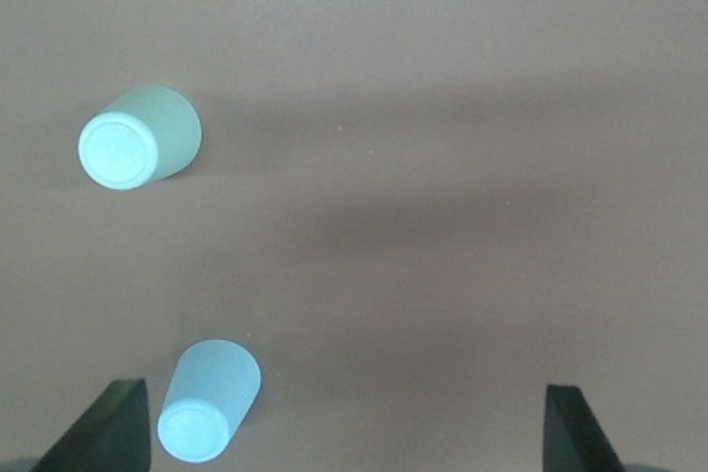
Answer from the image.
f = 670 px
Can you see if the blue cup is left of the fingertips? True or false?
True.

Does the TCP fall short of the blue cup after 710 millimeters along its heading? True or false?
False.

